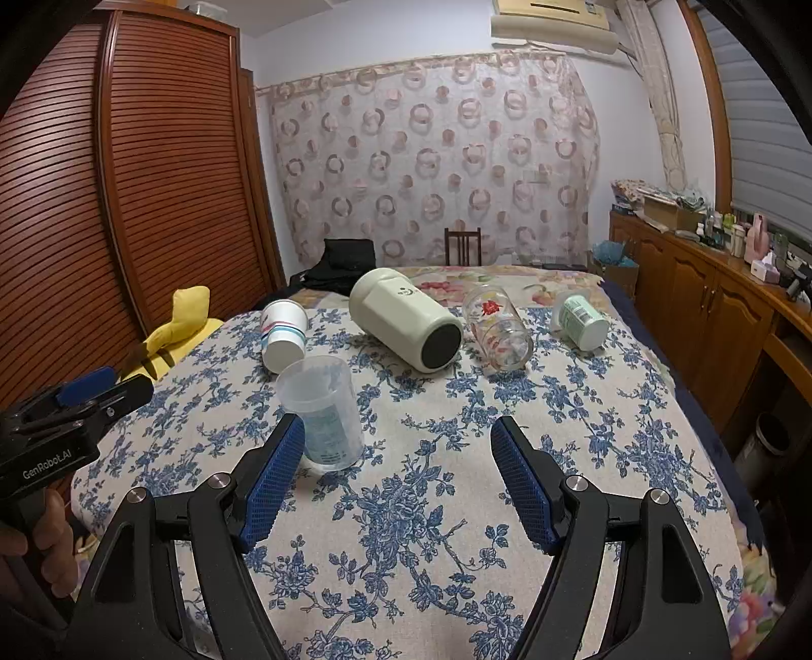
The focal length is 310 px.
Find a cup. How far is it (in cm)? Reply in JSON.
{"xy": [314, 388], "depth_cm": 22.6}
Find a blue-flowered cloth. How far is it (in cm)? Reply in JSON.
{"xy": [404, 553], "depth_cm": 17.1}
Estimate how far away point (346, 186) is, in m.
2.009
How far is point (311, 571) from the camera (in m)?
0.161
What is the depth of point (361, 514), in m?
0.203
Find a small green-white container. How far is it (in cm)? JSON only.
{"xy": [576, 317], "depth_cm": 33.4}
